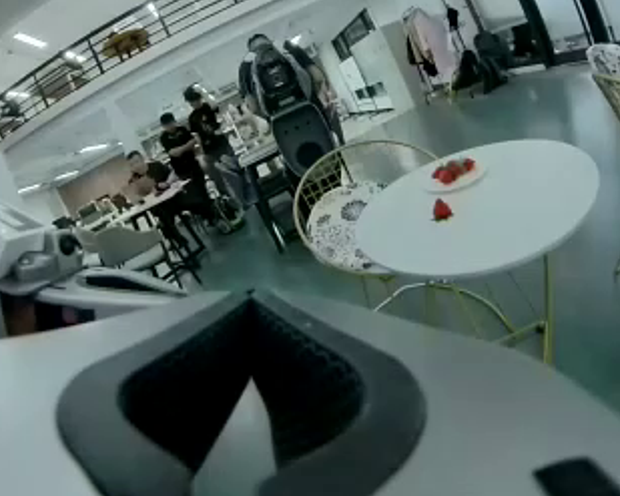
Question: I need to know: is the strawberry near (440, 209) nearer the camera than pixel (446, 79) is?
Answer: yes

Question: Which of these two is further from the camera: pixel (418, 290), pixel (7, 59)?
Answer: pixel (7, 59)

Question: What is the depth value of pixel (151, 243)? A rough figure will do.
Answer: 2.0 m

